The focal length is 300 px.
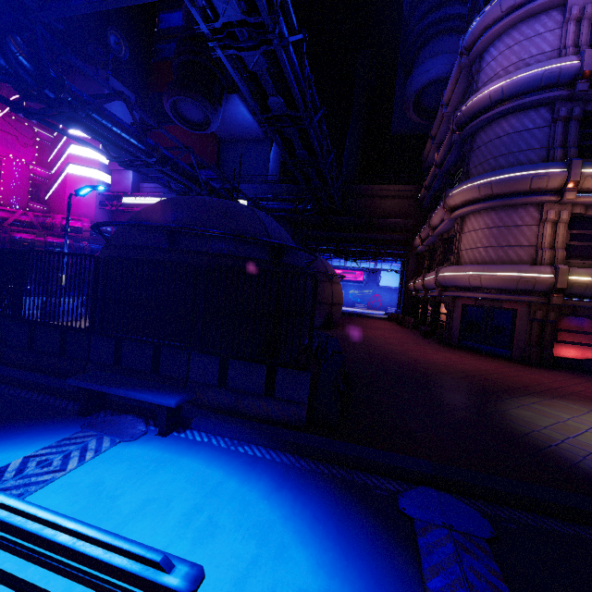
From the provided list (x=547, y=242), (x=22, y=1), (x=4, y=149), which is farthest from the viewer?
(x=4, y=149)

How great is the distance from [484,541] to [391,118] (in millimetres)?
44889

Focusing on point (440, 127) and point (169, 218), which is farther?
point (440, 127)

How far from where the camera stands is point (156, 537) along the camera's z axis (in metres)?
2.96

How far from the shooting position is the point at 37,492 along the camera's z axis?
133 inches

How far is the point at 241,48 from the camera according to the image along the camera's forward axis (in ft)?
34.9

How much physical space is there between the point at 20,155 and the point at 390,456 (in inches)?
1936

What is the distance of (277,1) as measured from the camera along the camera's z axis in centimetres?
962

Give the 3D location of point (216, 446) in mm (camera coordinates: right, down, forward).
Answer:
(-1256, 2386, 4699)

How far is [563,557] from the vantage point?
321 centimetres

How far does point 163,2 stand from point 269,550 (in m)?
69.7

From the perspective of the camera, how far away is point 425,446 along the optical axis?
5.13 meters

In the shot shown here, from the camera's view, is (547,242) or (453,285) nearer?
(547,242)

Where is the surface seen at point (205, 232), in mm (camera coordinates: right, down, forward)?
(-2289, -1608, 7512)

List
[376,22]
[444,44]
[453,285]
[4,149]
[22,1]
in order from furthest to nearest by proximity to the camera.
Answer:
1. [376,22]
2. [4,149]
3. [444,44]
4. [453,285]
5. [22,1]

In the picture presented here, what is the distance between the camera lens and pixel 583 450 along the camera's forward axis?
5551mm

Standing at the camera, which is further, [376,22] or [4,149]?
[376,22]

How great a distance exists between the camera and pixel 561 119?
45.1 feet

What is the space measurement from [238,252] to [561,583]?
25.7ft

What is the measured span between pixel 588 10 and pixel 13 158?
50.3 meters

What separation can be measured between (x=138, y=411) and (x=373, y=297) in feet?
167

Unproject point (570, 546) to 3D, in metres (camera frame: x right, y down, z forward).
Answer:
(3.12, 2.85, 3.37)

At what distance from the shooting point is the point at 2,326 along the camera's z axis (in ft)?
25.3
